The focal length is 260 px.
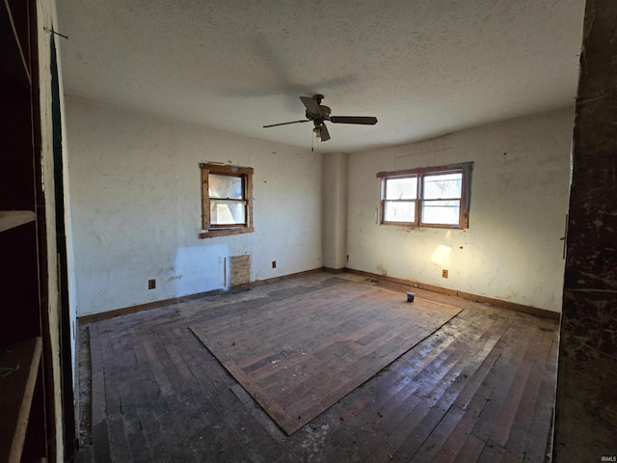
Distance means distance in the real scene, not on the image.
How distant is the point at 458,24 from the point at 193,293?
4.15 m

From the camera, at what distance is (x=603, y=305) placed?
0.58 meters

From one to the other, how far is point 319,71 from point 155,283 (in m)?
3.27

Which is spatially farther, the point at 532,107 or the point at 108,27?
the point at 532,107

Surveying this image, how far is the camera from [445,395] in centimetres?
194

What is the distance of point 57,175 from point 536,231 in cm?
471

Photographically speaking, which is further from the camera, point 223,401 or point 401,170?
point 401,170

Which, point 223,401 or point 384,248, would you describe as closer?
point 223,401

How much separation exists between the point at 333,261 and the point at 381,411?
155 inches

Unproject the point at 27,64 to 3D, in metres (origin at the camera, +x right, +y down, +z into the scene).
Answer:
(-0.61, -0.37, 0.58)

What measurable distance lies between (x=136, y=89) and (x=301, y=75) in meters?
1.72

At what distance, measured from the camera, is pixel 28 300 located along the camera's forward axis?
584mm

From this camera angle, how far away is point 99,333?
9.27ft

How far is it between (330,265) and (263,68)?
4.16 m

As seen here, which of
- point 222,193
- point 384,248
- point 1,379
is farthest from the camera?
point 384,248

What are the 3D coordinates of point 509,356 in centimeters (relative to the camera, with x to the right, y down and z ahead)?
(187, 116, 247)

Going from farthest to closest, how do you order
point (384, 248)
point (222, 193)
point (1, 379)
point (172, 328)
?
point (384, 248), point (222, 193), point (172, 328), point (1, 379)

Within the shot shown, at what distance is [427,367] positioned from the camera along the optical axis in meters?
2.28

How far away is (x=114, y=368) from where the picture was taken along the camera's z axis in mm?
2219

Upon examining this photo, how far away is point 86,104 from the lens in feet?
9.83

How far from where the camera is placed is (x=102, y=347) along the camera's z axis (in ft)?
8.34

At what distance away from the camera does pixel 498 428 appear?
1.66m

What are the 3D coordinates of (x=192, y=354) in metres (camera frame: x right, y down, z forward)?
(-1.07, 1.14, 2.45)
